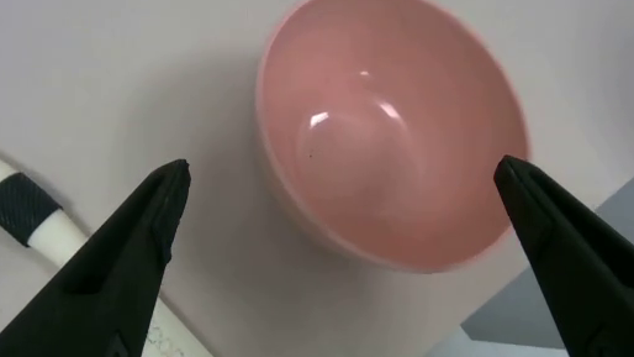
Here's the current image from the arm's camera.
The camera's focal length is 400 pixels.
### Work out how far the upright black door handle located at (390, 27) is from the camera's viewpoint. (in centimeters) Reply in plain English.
I can't see the upright black door handle here.

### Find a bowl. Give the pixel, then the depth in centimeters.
(392, 142), 24.7 cm

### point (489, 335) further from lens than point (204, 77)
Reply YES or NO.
YES

